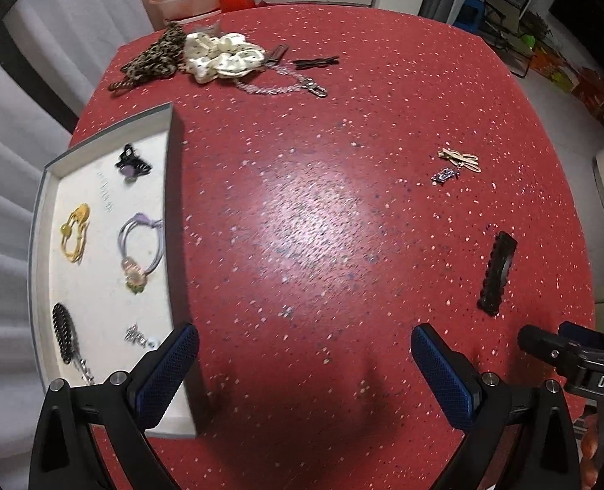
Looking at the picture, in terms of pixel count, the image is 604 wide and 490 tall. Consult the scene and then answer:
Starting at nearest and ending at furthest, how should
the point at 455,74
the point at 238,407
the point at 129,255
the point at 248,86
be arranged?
the point at 238,407 < the point at 129,255 < the point at 248,86 < the point at 455,74

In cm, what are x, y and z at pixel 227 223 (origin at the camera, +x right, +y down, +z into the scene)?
(-6.1, -1.7, 20.2)

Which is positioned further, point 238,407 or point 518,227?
point 518,227

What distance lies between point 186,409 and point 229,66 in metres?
0.335

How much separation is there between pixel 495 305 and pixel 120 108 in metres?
0.487

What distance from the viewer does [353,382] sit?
0.569 ft

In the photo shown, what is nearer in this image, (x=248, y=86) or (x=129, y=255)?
(x=129, y=255)

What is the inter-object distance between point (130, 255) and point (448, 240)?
11.13 inches

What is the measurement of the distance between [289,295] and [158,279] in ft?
0.362

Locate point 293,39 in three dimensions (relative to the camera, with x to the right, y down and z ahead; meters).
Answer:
(-0.012, -0.282, 0.266)

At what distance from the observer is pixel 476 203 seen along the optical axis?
20.9 cm

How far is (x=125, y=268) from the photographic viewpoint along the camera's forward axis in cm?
17.7

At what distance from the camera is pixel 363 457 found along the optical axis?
0.512 feet

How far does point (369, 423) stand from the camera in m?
0.164

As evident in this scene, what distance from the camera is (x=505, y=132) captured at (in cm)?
23.6

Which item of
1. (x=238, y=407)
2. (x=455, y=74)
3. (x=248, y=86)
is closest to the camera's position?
(x=238, y=407)

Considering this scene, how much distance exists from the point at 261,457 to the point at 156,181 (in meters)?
0.264

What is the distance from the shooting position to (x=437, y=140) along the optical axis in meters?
0.225

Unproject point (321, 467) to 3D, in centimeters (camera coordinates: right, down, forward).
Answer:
(1.6, 18.7, 15.4)

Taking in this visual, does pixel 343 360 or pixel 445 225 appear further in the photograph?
pixel 445 225

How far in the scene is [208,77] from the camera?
23.3 centimetres

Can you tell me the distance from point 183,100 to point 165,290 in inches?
8.40

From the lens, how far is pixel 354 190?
0.209 meters
